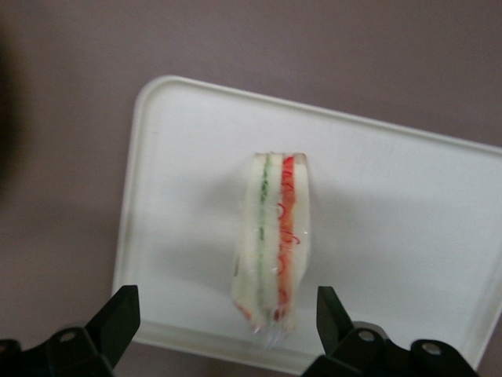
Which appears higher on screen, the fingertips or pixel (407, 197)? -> pixel (407, 197)
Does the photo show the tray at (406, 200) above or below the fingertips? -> above
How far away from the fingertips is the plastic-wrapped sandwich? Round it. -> about 10cm
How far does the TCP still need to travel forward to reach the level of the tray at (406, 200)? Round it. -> about 12cm
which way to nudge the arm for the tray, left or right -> right
